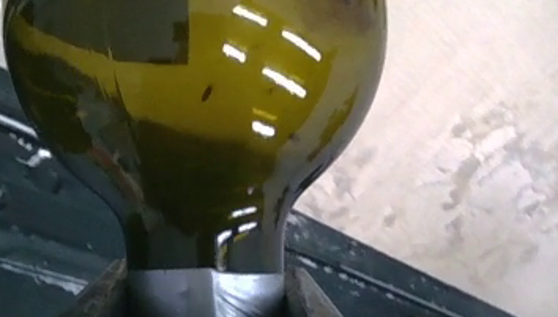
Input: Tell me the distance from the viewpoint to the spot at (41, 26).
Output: ~10.6 cm
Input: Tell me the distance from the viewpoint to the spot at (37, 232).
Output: ~32.6 cm
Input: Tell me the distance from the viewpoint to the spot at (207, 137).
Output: ~10.7 cm
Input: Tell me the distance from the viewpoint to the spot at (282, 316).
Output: ~12.2 cm
